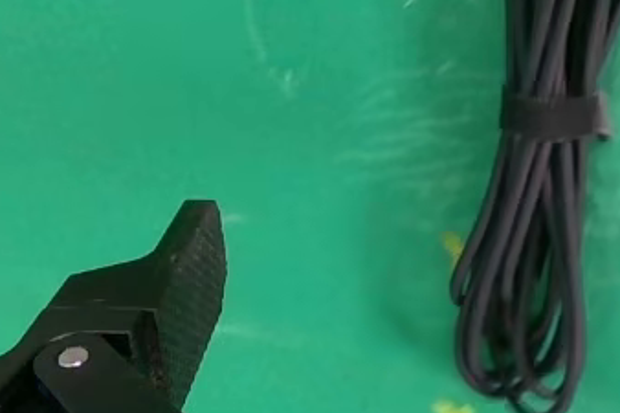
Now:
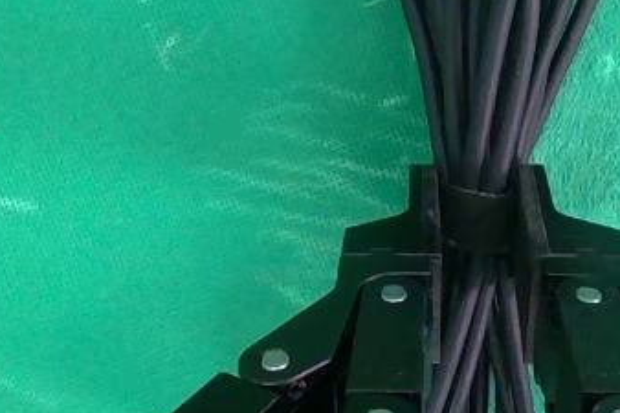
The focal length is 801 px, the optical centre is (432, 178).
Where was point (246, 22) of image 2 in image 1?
[330, 48]
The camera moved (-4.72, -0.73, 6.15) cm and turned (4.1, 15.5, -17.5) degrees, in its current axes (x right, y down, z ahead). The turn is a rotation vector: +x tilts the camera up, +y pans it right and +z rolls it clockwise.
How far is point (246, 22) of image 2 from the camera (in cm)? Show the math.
Match in image 1: (330, 48)
Lens distortion: small
Corrected for the turn = (330, 48) rotated by (-4.1, -15.5, 17.5) degrees = (141, 39)
Disparity in x = 141 - 246 = -105 px
Pixels from centre = 141 - 432 = -291 px
Depth = (focal length × move right - pixels from centre × move ahead) / disparity = (801 × (-4.72) - (-291) × 6.15) / (-105) = (-3780.72 - (-1789.65)) / (-105) = -1991.07 / (-105) = 19.0 cm
